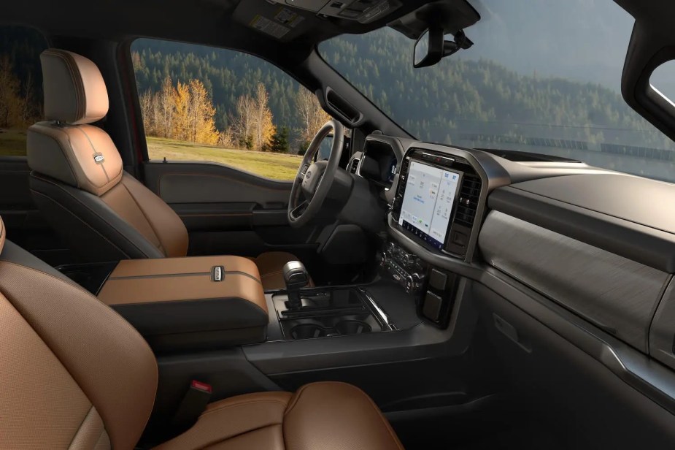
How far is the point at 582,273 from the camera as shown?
0.97 m

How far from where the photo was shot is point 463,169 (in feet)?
4.70

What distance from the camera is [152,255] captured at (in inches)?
68.7

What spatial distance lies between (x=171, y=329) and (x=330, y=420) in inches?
21.0

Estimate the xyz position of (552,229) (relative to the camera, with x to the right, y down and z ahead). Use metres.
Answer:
(0.50, 0.01, 1.06)

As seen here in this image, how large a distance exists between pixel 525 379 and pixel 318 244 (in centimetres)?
168

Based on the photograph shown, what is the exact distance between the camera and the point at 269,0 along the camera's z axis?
6.82ft

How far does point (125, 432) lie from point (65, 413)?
0.18 metres

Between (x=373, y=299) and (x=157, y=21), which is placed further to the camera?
(x=157, y=21)

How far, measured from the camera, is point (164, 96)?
3.13m

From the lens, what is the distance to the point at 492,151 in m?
1.65

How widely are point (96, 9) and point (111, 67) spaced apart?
0.94 feet

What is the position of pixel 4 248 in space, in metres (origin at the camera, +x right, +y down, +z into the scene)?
(-0.64, 0.04, 0.87)

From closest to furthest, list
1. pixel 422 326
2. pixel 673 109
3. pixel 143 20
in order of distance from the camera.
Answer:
pixel 673 109, pixel 422 326, pixel 143 20

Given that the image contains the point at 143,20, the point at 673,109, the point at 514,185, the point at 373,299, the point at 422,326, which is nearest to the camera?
the point at 673,109

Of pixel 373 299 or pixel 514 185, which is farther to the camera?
pixel 373 299

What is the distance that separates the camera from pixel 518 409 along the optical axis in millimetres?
1405

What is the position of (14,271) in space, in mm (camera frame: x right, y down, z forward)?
(-575, 82, 809)

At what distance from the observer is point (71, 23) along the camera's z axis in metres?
2.33

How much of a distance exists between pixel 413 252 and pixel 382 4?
3.52ft

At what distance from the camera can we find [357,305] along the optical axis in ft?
6.09

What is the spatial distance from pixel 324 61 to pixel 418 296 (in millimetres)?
1642
